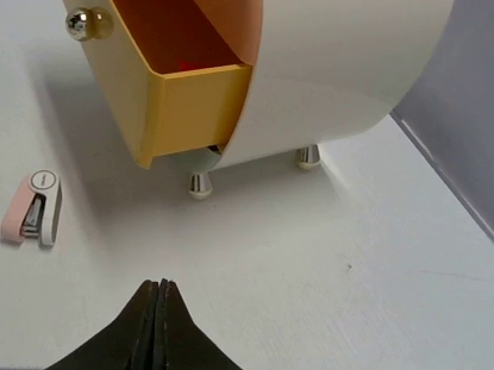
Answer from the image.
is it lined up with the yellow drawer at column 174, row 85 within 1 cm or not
No
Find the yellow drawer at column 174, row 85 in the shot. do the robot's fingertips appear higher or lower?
The robot's fingertips are lower in the shot.
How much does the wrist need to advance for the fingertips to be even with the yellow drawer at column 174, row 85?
16.2 cm more.
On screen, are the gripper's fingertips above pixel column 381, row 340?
Yes.
